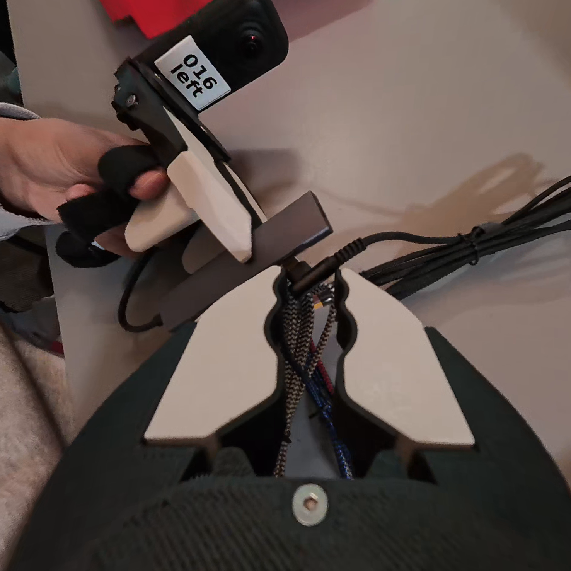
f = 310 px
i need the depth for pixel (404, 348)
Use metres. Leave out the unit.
0.084
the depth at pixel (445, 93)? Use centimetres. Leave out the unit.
25.2
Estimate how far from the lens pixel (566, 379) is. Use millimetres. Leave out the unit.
171
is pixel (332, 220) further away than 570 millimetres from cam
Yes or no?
No.
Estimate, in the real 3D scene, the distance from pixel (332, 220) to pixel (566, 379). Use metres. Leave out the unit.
0.180
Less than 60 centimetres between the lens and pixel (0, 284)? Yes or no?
No.
